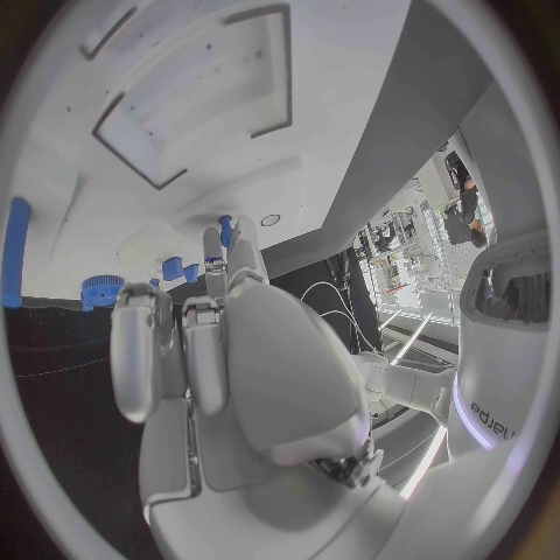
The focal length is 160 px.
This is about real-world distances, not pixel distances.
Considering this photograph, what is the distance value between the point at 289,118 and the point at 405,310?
4.565 meters

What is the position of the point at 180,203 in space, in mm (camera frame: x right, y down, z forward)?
(-68, -44, 97)

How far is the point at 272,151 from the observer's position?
0.282 ft

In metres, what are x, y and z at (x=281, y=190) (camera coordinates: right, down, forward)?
(0.006, -0.062, 0.129)

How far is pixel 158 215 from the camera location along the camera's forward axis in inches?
3.74

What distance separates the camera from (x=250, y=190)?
113 mm

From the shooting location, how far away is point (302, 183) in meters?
0.129

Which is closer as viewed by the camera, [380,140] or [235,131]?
[235,131]

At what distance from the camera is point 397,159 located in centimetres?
12.9

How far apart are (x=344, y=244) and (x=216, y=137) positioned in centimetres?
55.4

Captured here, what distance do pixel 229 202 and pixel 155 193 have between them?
0.183 ft

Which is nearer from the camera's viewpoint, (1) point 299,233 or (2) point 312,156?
(2) point 312,156

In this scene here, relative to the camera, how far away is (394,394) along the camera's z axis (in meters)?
0.322

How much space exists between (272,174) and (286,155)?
0.016m

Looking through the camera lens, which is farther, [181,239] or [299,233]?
[299,233]

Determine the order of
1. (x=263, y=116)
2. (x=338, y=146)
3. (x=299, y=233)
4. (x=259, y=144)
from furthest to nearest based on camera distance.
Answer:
(x=299, y=233), (x=338, y=146), (x=259, y=144), (x=263, y=116)

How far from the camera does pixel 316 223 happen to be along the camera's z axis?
237 millimetres

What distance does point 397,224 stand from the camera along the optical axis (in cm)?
277.9

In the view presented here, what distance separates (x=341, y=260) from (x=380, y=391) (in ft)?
1.689

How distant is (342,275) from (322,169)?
2.284ft

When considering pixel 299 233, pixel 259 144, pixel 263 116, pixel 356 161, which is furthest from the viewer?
pixel 299 233

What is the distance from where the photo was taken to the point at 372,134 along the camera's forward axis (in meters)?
0.092

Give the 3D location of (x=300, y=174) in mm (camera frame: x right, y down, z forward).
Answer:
(21, -68, 116)
